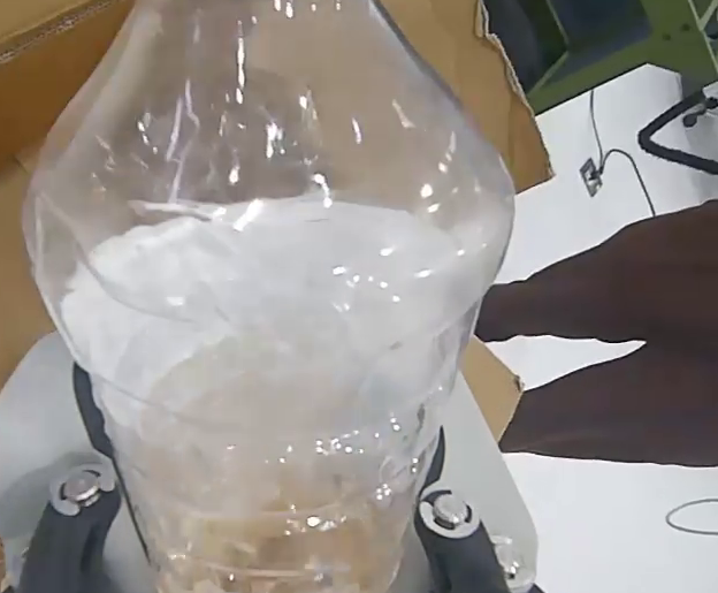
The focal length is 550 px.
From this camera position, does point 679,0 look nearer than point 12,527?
No

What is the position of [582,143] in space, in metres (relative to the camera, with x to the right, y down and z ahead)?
(0.845, -0.575, 2.317)

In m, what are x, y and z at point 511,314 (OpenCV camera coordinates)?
(0.293, 0.039, 1.125)

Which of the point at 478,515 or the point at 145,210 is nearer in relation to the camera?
the point at 145,210

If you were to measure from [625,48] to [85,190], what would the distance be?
1.066 meters

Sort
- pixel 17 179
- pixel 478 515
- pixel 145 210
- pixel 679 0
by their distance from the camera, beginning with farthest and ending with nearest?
pixel 679 0
pixel 17 179
pixel 478 515
pixel 145 210

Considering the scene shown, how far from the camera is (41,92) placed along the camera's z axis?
32.8 centimetres

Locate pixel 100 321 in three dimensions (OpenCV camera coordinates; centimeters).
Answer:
(-3.5, 0.3, 7.1)

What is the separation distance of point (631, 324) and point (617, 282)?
0.066 meters

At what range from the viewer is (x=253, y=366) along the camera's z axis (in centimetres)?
7.0

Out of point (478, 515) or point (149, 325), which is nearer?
point (149, 325)

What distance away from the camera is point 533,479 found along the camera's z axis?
6.135 feet

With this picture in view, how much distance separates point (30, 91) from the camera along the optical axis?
0.317 metres

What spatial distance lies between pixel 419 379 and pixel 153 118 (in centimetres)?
5.1

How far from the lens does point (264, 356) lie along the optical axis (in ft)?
0.229

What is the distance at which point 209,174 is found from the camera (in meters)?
0.065

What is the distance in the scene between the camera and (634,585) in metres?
2.147

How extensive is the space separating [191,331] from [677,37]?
3.338 ft

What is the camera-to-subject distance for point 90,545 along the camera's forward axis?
74mm

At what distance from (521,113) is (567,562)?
1934 millimetres

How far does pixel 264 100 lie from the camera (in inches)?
2.64

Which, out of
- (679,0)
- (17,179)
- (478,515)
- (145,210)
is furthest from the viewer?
(679,0)

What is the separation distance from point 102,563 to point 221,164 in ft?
0.202
